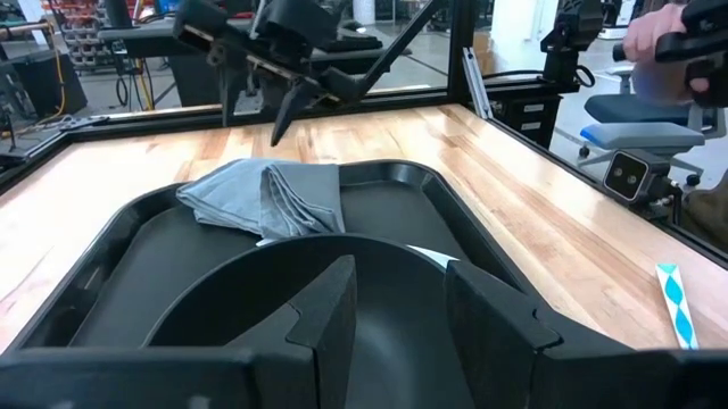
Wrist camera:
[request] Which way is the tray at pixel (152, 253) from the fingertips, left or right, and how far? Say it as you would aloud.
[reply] Left twenty-two centimetres
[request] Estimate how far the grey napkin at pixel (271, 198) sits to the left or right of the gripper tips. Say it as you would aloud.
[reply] Left ten centimetres
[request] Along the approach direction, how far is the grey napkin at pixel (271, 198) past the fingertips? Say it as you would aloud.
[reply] Twenty-four centimetres
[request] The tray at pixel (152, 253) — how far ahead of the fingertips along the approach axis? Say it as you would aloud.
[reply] Twenty-two centimetres
